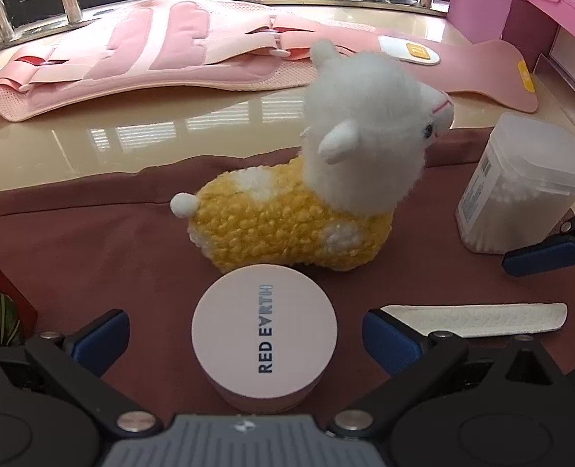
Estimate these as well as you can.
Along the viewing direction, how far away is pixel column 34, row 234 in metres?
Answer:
around 0.200 m
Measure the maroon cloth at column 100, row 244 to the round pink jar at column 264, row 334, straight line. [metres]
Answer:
around 0.126 m
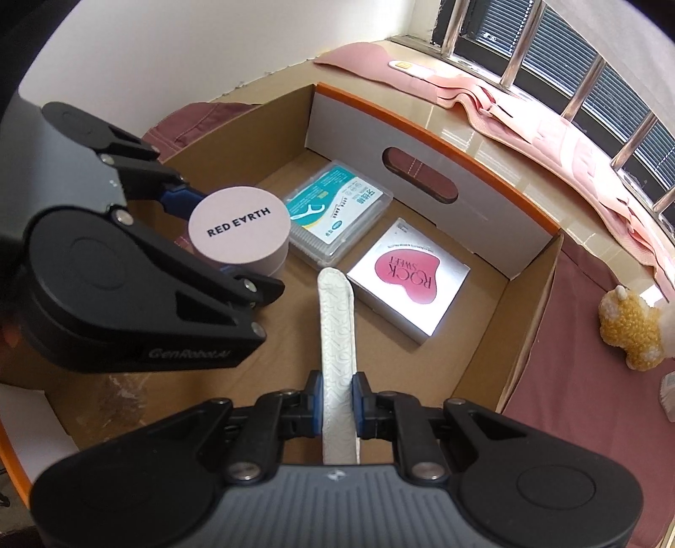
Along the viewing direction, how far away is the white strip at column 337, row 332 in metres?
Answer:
around 0.155 m
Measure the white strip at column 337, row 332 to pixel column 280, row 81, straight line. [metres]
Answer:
around 0.380 m
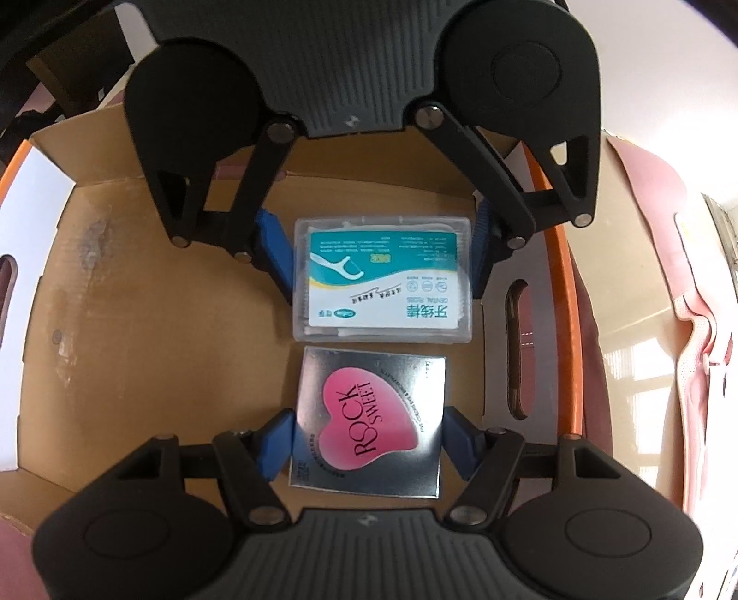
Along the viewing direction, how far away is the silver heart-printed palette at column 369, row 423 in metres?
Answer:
around 0.132 m
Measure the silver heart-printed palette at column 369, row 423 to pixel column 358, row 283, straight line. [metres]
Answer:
around 0.058 m
